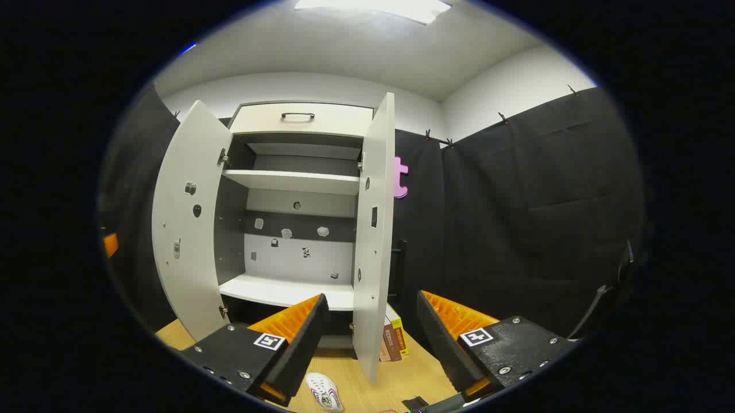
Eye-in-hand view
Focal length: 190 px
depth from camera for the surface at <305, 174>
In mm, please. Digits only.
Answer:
552
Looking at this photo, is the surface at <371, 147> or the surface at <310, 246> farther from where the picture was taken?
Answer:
surface at <310, 246>
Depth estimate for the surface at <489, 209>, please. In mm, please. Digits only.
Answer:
809
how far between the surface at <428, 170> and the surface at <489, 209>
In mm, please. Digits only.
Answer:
448
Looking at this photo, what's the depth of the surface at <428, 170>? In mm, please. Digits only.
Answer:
1028
